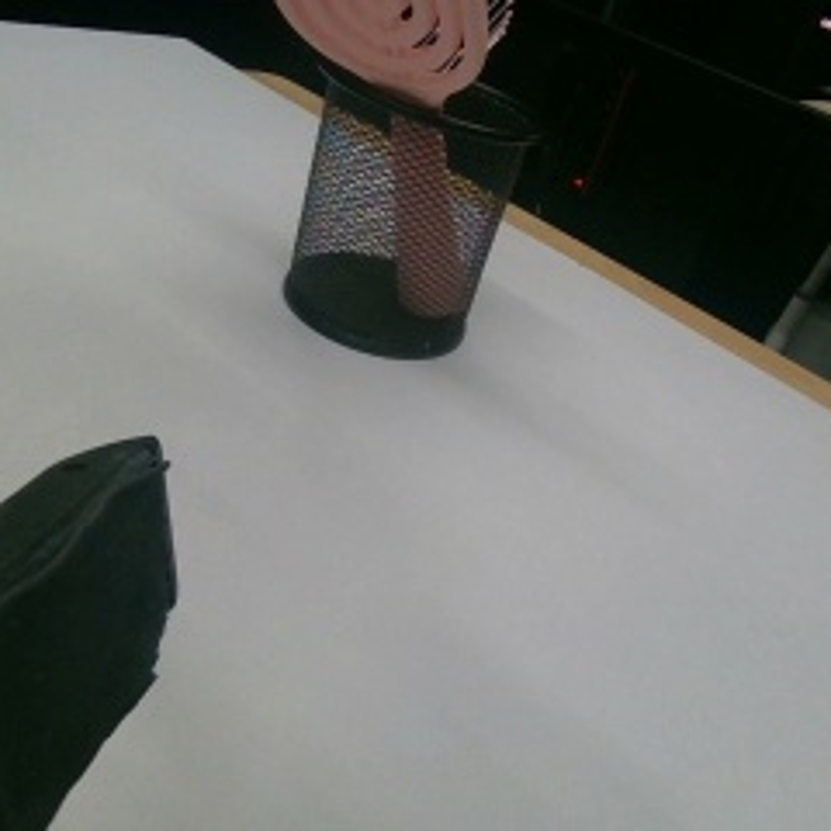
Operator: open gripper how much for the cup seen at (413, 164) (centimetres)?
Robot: Probably around 8 cm.
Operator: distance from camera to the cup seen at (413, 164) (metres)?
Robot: Looks like 0.27 m.
